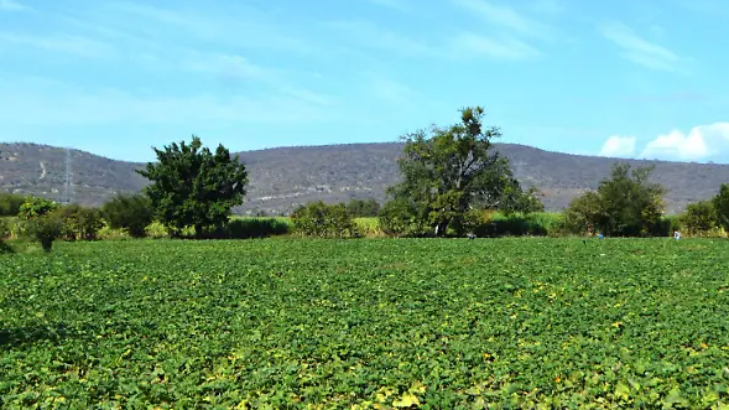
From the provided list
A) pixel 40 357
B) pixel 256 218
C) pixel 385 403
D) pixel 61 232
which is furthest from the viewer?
pixel 256 218

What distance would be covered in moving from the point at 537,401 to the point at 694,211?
63682 mm

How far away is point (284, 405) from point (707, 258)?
27.5m

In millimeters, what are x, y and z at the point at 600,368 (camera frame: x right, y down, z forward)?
(2972, 2053, 11068)

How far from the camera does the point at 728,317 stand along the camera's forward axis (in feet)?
51.3

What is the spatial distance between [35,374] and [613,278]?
17.0 m

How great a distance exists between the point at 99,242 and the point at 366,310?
45.9 meters

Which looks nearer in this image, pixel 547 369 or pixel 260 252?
pixel 547 369

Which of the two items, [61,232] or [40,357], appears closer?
[40,357]

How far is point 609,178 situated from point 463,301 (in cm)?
5494

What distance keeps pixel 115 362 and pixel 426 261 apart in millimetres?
22131

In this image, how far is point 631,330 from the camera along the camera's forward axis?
14.3m

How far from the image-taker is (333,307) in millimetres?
18113

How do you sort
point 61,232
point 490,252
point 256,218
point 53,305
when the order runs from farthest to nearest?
point 256,218
point 61,232
point 490,252
point 53,305

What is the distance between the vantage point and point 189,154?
7111 cm

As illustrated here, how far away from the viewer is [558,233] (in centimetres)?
6866

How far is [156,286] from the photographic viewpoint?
23153 millimetres

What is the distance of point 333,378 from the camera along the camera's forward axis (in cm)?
1069

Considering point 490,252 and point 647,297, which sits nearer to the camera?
point 647,297

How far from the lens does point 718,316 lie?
15794 mm

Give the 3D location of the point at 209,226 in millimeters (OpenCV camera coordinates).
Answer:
(-11610, 1631, 68626)

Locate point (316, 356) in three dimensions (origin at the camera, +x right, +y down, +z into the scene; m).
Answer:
(-0.65, 2.08, 12.35)

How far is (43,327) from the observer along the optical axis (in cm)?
1536
